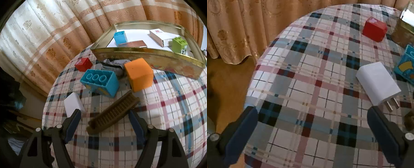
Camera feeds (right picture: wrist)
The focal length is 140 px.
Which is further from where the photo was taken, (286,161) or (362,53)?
(362,53)

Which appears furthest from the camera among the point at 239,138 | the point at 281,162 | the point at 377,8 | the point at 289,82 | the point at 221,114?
the point at 221,114

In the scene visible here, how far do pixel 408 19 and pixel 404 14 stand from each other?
0.069 ft

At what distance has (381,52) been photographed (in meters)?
0.218

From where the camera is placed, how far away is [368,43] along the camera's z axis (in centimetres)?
22.8

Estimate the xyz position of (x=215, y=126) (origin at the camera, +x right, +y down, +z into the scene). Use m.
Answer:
(-0.564, 0.273, 0.674)

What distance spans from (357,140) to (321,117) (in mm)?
46

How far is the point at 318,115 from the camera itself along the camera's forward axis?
14.3cm

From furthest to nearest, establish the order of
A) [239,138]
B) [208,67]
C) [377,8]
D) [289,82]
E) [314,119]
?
[208,67]
[377,8]
[289,82]
[314,119]
[239,138]

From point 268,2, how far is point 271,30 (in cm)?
14.5

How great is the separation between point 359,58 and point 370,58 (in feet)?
0.070

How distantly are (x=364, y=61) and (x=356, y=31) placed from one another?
0.259 feet

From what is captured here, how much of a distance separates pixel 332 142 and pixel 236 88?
875 millimetres

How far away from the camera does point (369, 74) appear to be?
16.1 cm

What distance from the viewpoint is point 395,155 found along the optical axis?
62mm

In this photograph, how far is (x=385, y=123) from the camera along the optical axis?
8.2cm

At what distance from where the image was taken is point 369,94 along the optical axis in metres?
0.162

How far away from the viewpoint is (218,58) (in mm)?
959

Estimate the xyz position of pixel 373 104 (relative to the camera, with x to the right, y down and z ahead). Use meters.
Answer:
(0.076, 0.026, 0.157)

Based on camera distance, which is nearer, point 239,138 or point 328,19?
point 239,138

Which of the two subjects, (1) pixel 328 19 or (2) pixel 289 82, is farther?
(1) pixel 328 19

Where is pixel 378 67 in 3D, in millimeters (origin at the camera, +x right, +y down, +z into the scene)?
(90, -19, 167)

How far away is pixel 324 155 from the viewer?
0.388 ft
